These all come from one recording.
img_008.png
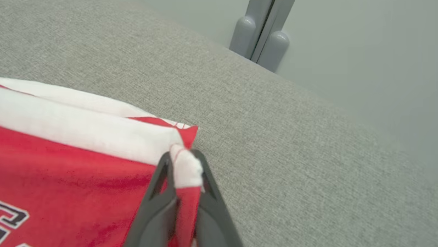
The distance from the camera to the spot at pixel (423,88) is 47.8 cm.
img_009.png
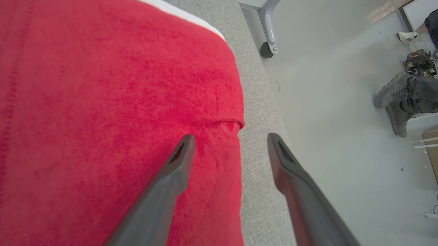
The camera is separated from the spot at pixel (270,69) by 85.3 cm.
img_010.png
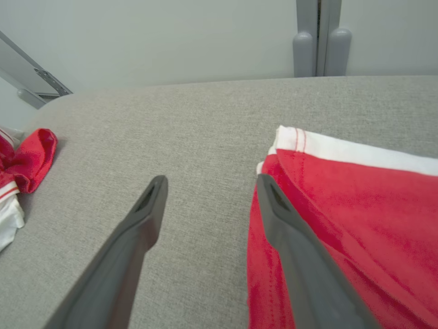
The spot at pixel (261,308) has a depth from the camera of 14.7 cm.
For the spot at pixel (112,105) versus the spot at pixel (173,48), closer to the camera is the spot at pixel (112,105).
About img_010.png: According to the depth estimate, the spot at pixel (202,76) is 65.5 cm from the camera.
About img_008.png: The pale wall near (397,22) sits 43.9 cm from the camera.
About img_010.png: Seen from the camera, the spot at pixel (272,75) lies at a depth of 58.3 cm.
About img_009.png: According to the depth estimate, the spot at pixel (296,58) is 91.2 cm from the camera.
